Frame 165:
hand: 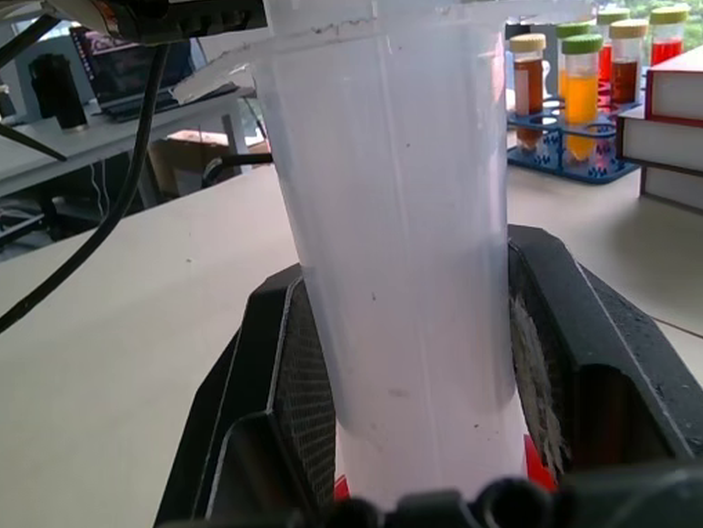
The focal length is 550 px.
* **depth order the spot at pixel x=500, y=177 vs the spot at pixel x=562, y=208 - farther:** the spot at pixel x=562, y=208
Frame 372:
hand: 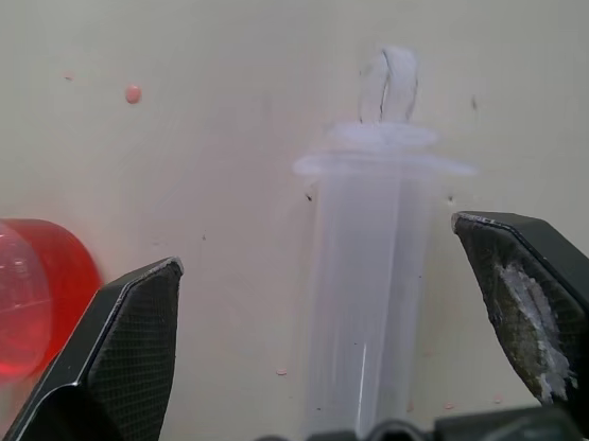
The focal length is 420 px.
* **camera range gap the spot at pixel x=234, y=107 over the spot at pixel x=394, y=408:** 29 millimetres
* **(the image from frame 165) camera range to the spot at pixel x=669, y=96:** 356 millimetres
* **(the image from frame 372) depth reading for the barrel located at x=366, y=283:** 113 millimetres
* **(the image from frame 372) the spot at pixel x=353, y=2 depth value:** 135 millimetres
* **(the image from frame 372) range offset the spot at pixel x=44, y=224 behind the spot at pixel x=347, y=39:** 20 millimetres
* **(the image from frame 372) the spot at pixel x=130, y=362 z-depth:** 70 millimetres
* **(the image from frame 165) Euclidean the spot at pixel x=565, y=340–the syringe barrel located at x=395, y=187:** 28 millimetres
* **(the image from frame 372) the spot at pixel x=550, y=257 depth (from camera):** 70 millimetres
